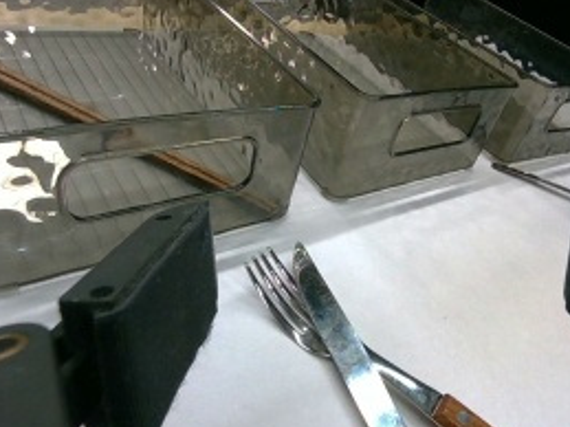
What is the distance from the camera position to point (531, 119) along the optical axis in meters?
0.356

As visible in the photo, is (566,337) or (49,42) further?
(49,42)

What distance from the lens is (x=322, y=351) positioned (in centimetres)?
21.7

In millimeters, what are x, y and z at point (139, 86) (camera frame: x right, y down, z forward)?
(-104, -93, 363)

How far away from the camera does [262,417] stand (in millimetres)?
192

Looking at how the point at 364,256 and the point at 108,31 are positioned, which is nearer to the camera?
the point at 364,256

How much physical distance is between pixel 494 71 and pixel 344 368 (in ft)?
0.833

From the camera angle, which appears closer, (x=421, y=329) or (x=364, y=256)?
(x=421, y=329)

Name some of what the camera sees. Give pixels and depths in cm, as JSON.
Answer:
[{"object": "fork", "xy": [278, 282], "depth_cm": 24.4}, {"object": "knife", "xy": [333, 331], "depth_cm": 21.9}]

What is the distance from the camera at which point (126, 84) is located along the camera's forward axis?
1.184 feet

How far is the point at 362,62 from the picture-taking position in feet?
1.571

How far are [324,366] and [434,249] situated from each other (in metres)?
0.114

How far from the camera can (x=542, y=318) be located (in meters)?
0.258

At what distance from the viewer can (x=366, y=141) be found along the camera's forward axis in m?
0.276

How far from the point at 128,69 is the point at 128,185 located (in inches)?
5.60

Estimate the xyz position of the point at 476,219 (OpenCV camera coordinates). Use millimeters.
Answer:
(135, 4, 321)

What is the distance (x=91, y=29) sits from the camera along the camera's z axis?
0.415 meters
